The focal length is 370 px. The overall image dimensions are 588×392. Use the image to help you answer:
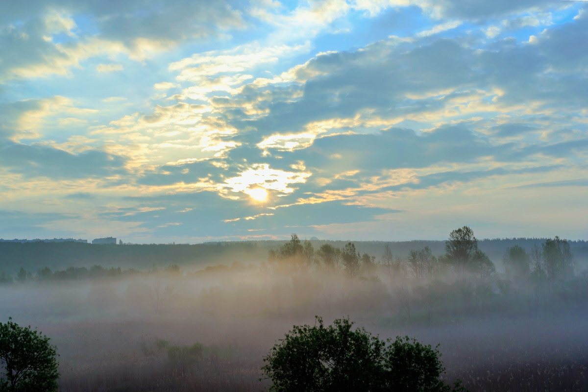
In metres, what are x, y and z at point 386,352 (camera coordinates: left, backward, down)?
(-5.88, -23.67, 9.97)

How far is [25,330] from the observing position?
96.0ft

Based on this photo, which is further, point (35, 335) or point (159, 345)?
point (159, 345)

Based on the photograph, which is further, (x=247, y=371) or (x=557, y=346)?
(x=557, y=346)

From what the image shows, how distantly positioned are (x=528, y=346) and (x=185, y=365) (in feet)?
221

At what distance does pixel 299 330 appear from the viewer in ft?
74.5

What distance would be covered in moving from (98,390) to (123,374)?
6.77 meters

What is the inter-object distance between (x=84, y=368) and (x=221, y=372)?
23.5m

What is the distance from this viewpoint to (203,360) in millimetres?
65125

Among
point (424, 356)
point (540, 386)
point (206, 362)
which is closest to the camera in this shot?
point (424, 356)

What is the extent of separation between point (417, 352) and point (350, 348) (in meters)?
3.97

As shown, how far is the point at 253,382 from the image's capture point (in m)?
52.2

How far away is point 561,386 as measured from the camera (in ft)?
164

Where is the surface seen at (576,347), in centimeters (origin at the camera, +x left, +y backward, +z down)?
(-5598, -7356, 2990)

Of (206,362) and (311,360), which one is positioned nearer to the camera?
(311,360)

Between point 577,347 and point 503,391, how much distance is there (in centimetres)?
3890

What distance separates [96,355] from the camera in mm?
71625

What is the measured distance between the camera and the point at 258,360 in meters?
66.8

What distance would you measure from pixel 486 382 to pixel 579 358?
24716mm

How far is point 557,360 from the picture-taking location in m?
63.2

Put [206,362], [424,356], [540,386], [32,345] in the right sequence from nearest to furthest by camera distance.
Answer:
1. [424,356]
2. [32,345]
3. [540,386]
4. [206,362]

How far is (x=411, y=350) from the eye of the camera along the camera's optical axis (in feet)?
72.7

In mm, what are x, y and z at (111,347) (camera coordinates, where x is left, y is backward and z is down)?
(38885, -79438, 32291)
